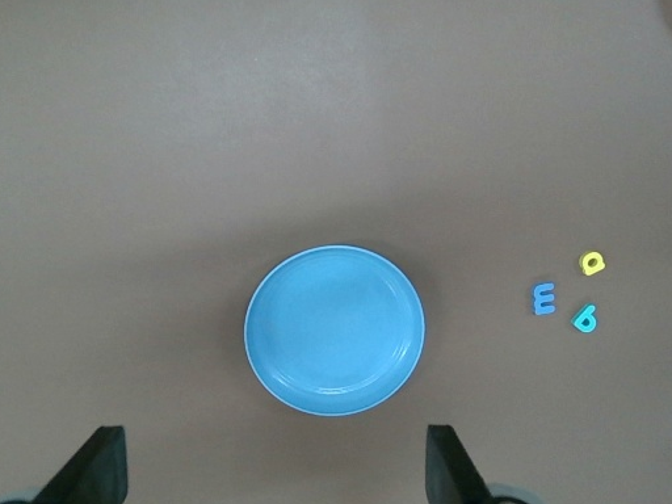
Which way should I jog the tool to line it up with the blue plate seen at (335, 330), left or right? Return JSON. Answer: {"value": "right"}
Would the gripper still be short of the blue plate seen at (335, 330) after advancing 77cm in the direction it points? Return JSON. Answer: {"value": false}
